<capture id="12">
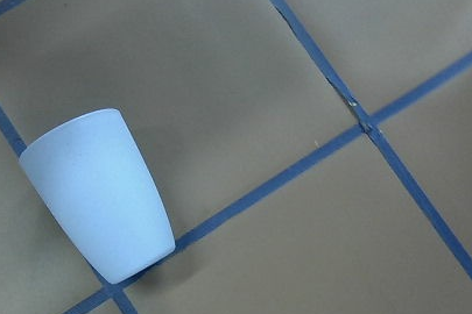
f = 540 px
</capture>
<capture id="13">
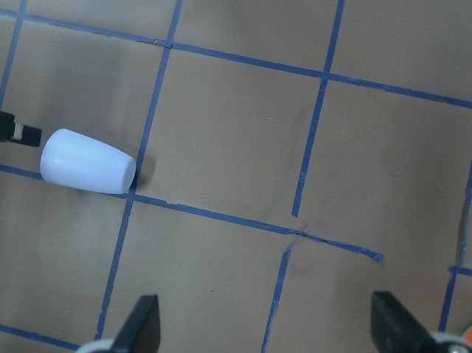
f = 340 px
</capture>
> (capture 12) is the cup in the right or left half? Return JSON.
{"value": "left"}
